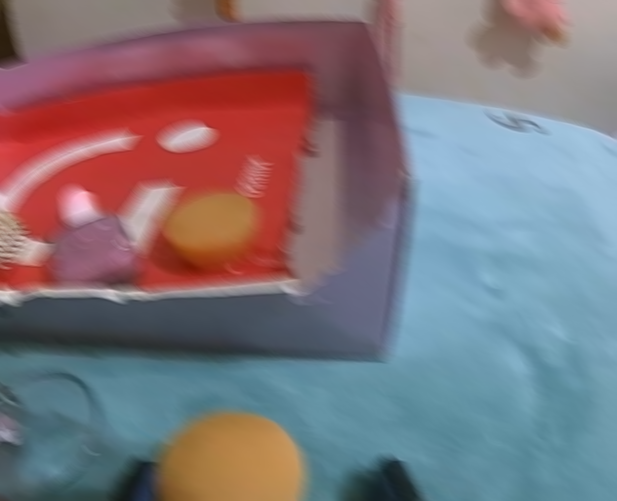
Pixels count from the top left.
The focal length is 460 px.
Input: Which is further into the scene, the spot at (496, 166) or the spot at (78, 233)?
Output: spot at (496, 166)
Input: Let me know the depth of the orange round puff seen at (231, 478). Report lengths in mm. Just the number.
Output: 101
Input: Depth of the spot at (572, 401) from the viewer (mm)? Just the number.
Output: 135
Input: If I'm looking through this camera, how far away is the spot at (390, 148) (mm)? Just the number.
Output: 147
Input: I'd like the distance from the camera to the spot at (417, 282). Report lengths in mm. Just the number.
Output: 179
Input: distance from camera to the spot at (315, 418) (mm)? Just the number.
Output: 132
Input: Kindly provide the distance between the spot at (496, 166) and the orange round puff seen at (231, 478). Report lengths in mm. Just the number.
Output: 235
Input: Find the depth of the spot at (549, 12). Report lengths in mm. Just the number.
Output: 913
